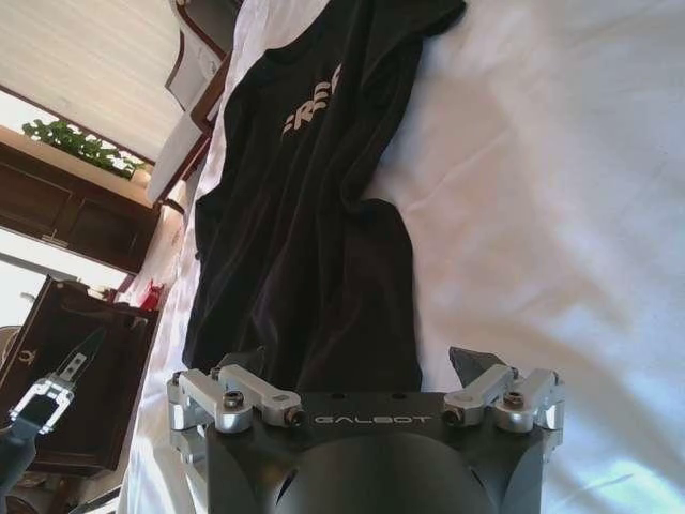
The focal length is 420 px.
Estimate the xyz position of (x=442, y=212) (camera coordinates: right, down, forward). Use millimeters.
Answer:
(74, -33, 295)

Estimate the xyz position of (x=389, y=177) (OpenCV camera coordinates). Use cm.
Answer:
(4.5, -7.2, 36.4)

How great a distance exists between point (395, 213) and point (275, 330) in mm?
136

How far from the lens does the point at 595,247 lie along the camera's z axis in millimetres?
204

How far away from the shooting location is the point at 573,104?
23.9 cm

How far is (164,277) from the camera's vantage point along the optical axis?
3.682 meters

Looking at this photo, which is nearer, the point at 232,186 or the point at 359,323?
the point at 359,323

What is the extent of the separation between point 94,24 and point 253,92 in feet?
11.854

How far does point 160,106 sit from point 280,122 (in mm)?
3924

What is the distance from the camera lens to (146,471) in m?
0.537

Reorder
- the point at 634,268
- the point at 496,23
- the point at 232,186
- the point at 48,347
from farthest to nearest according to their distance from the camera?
1. the point at 48,347
2. the point at 232,186
3. the point at 496,23
4. the point at 634,268

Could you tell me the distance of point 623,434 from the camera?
17.2 cm

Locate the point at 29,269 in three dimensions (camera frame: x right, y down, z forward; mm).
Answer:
(-3384, 106, 4581)

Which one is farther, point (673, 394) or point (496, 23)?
point (496, 23)

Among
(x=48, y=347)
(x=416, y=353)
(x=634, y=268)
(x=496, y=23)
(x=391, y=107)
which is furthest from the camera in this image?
(x=48, y=347)

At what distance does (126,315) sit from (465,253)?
136.11 inches

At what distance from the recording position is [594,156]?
0.220 metres

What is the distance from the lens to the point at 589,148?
22.3 cm

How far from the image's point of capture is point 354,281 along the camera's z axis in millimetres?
324

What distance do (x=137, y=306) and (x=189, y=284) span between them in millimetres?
3264

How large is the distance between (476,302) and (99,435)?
3.309m

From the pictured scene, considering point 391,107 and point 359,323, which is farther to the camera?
point 391,107

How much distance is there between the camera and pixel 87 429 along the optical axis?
9.194 ft
